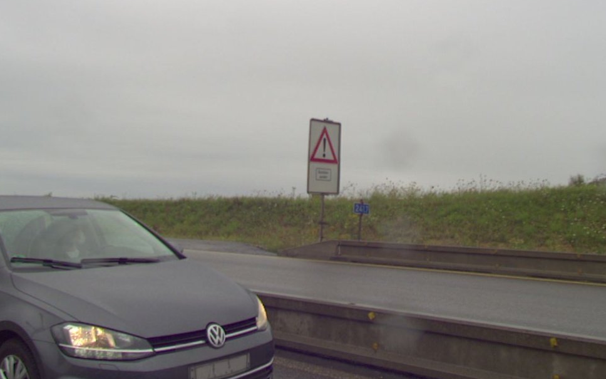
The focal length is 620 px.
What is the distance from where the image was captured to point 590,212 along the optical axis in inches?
749

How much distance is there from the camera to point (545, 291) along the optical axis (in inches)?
399

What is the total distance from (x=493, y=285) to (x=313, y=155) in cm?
749

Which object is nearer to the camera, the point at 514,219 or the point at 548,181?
the point at 514,219

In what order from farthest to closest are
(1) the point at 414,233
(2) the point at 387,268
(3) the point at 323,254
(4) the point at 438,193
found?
1. (4) the point at 438,193
2. (1) the point at 414,233
3. (3) the point at 323,254
4. (2) the point at 387,268

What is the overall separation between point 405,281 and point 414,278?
37cm

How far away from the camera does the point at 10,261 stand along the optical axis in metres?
5.75

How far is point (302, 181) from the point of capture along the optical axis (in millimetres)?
17173

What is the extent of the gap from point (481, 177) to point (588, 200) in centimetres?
571

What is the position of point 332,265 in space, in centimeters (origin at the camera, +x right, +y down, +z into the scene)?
(66, 165, 1411)

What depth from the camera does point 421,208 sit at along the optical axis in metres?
23.6

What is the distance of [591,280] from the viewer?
1110 cm

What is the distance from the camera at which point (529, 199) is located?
2123 centimetres

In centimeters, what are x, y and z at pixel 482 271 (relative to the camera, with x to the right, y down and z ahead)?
(348, 155, 1235)

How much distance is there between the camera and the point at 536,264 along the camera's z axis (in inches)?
464

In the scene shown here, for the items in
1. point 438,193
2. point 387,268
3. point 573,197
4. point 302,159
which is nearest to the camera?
point 387,268

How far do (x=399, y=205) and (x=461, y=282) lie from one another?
46.3 feet

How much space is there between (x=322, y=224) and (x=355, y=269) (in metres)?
11.3

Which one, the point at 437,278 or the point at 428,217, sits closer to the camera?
the point at 437,278

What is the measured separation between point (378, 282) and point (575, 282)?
11.0 ft

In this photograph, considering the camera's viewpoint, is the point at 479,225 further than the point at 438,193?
No

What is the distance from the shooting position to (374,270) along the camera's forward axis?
1295cm

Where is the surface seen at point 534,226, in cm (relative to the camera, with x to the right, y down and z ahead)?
(713, 110, 1961)
